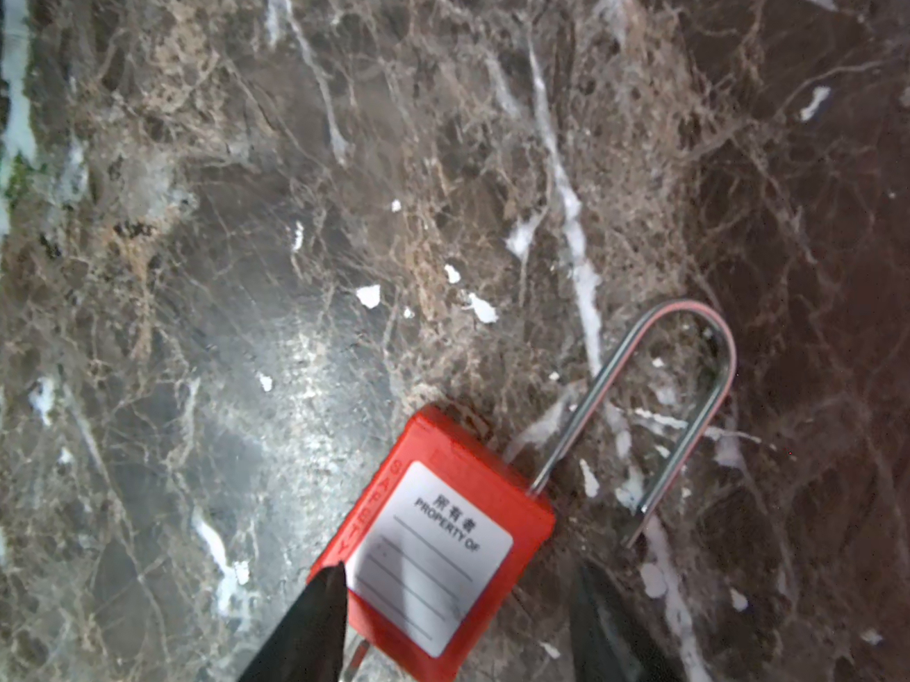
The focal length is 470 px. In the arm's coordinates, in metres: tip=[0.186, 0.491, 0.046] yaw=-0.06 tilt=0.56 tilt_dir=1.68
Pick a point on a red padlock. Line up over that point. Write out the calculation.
Red padlock: pixel (448, 525)
Where the gripper would land: (453, 570)
Error right in the image: about -0.002 m
Error up in the image: about 0.009 m
Image right, in the arm's axes = (cos(yaw), sin(yaw)) = (cos(-0.06), sin(-0.06)) = (0.998, -0.060)
Image up, in the arm's axes = (-sin(yaw), cos(yaw)) = (0.060, 0.998)
Move = error right * image right + error up * image up = -0.002 * (0.998, -0.060) + 0.009 * (0.060, 0.998) = (-0.001, 0.009) m
New position = tip + move = (0.186, 0.491) + (-0.001, 0.009) = (0.185, 0.500) m
Length of the move = sqrt((-0.001)^2 + 0.009^2) = 0.009 m
Lined up before the move (within 0.02 m)? 0.009 < 0.02, so yes
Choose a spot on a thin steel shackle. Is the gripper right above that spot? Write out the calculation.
Thin steel shackle: pixel (679, 305)
Where the gripper would land: (453, 570)
Error right in the image: about 0.056 m
Error up in the image: about 0.055 m
Image right, in the arm's axes = (cos(yaw), sin(yaw)) = (cos(-0.06), sin(-0.06)) = (0.998, -0.060)
Image up, in the arm's axes = (-sin(yaw), cos(yaw)) = (0.060, 0.998)
Move = error right * image right + error up * image up = 0.056 * (0.998, -0.060) + 0.055 * (0.060, 0.998) = (0.059, 0.052) m
New position = tip + move = (0.186, 0.491) + (0.059, 0.052) = (0.245, 0.543) m
Length of the move = sqrt(0.059^2 + 0.052^2) = 0.079 m
Lined up (within 0.02 m)? 0.079 >= 0.02, so no
